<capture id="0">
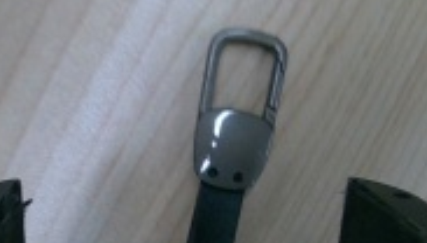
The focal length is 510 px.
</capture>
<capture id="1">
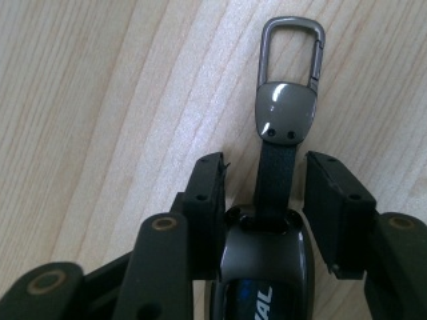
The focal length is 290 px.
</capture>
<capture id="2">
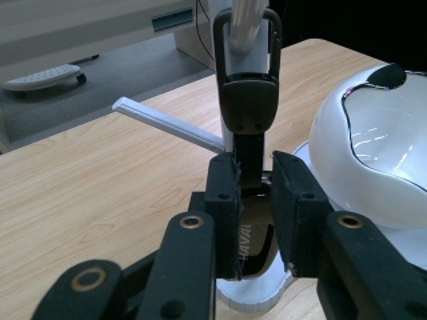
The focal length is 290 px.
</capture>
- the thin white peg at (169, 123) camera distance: 5.0in
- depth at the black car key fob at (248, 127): 3.4in
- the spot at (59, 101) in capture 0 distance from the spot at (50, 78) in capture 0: 0.3in
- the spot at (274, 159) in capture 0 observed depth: 5.8in
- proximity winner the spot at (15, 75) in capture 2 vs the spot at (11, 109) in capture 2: The spot at (15, 75) in capture 2
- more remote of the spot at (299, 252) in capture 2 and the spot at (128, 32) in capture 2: The spot at (128, 32) in capture 2
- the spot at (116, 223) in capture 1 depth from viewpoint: 5.0in
